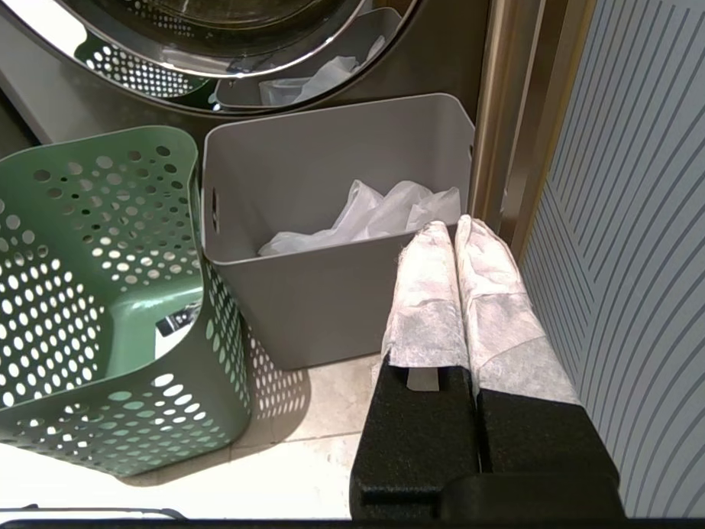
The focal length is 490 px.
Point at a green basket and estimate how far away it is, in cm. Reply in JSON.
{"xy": [72, 225], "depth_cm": 72.2}
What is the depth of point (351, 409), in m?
0.735
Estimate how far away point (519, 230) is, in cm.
42.3
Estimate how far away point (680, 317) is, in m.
0.247
